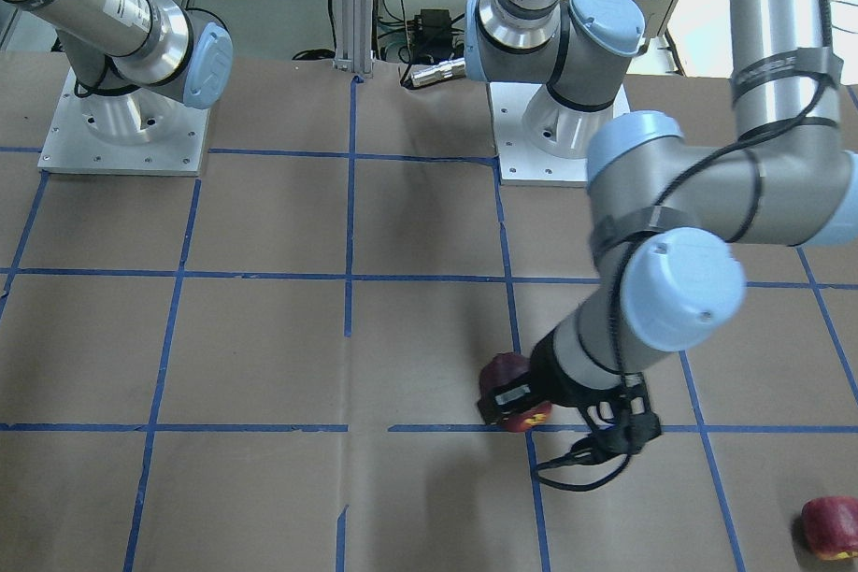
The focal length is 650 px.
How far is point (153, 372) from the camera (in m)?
0.88
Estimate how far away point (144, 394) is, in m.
0.86
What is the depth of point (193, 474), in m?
0.81
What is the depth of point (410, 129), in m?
1.13
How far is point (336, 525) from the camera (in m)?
0.79
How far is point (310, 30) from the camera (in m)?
2.29
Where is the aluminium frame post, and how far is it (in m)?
(353, 7), 1.087 m
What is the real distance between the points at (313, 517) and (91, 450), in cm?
29.7
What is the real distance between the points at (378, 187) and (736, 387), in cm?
61.1
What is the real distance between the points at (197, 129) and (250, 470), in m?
0.60
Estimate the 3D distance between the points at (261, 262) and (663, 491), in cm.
64.2
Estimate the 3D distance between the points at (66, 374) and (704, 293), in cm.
78.6
